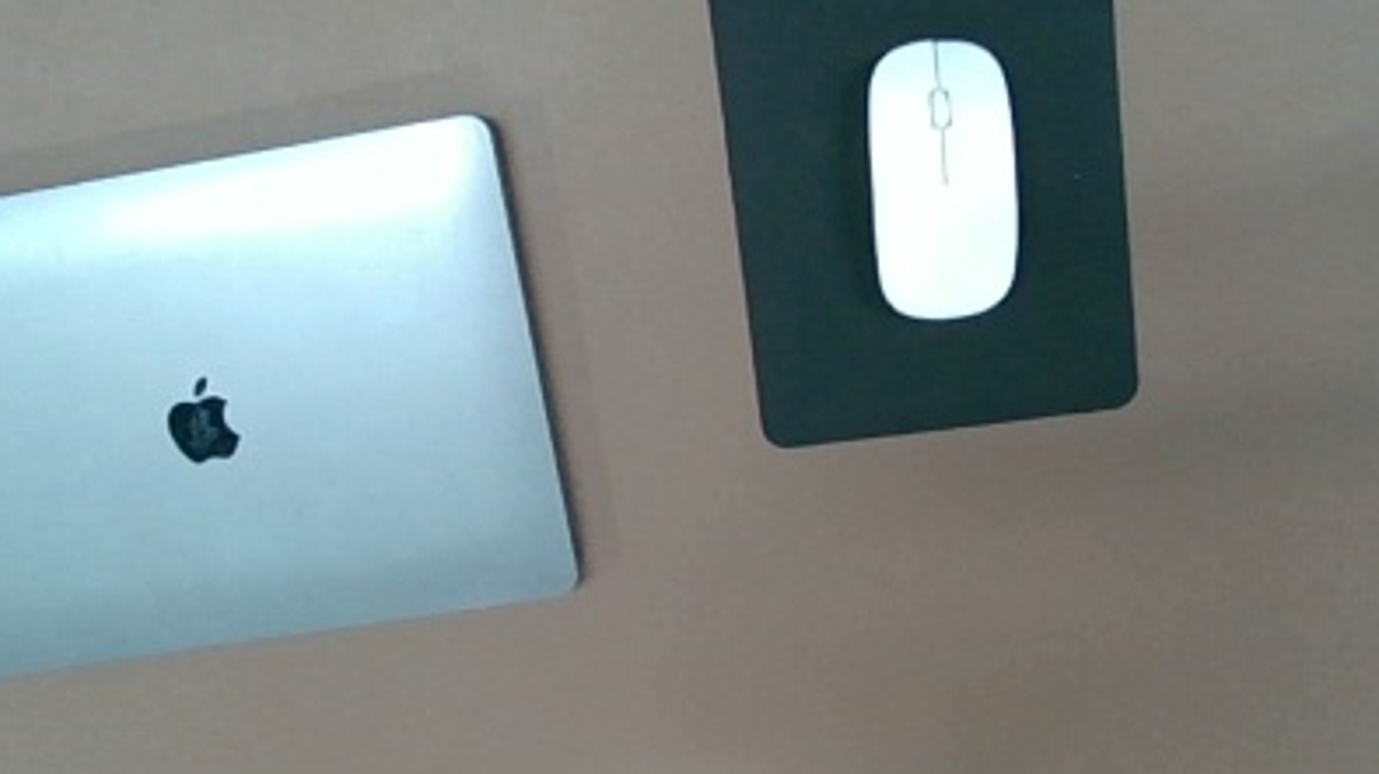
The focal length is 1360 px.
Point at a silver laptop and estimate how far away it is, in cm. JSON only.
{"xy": [201, 404], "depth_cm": 59.2}
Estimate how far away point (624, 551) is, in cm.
61.1
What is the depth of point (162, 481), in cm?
60.1
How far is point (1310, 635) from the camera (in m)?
0.614
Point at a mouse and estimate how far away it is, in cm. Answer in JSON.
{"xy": [939, 106], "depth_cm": 54.1}
